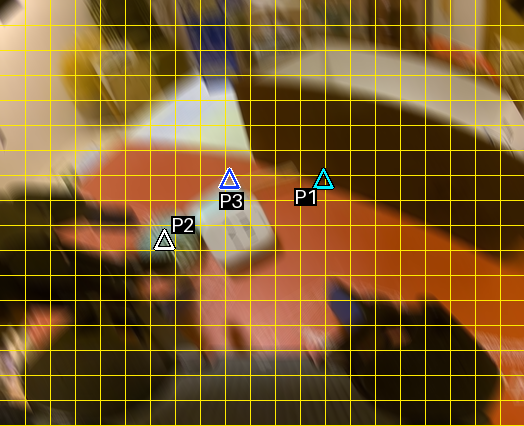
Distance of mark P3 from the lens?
30.7 cm
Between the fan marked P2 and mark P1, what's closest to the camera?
The fan marked P2
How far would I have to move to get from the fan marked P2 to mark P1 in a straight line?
17.8 cm
